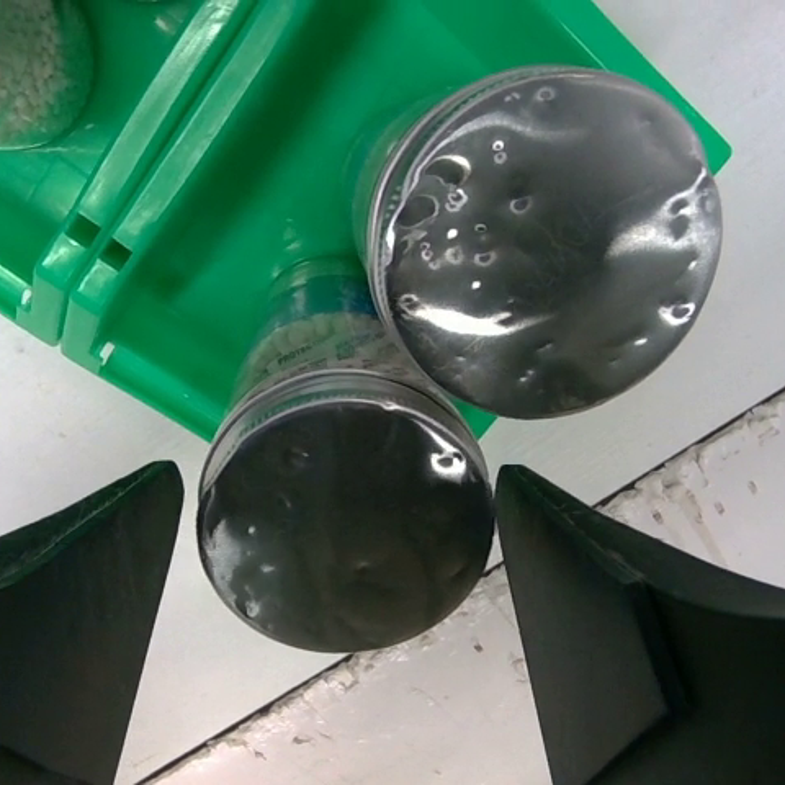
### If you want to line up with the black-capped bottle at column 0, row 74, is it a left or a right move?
Left.

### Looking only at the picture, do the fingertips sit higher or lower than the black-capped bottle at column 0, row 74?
Lower.

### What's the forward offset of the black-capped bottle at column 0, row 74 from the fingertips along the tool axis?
0.078 m.

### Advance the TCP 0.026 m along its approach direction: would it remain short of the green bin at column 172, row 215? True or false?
True.

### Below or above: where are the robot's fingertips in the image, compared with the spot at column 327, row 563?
Above.

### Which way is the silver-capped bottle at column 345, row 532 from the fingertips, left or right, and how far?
Right by 0.003 m.

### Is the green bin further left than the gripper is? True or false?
True.

